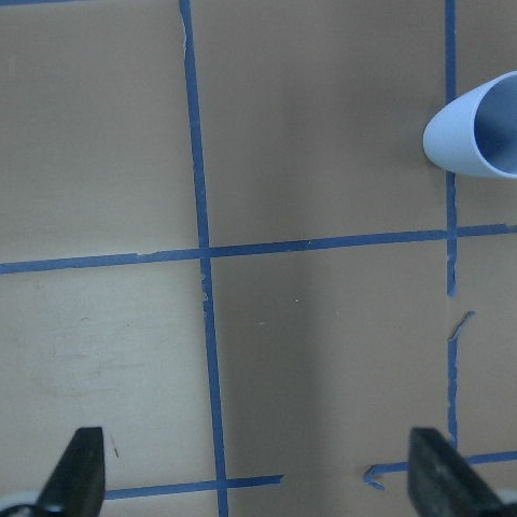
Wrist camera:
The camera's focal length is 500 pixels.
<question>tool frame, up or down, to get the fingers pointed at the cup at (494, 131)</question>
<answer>Move the gripper up.</answer>
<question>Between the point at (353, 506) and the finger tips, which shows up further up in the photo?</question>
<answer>In the photo, the finger tips appear further up.</answer>
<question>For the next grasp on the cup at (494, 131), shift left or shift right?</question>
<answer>Right, I think.</answer>
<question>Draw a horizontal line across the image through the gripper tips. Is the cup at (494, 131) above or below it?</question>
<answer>In the image, the cup at (494, 131) is above the gripper tips.</answer>
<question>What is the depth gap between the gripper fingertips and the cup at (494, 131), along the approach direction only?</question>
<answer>Something like 30.6 cm.</answer>
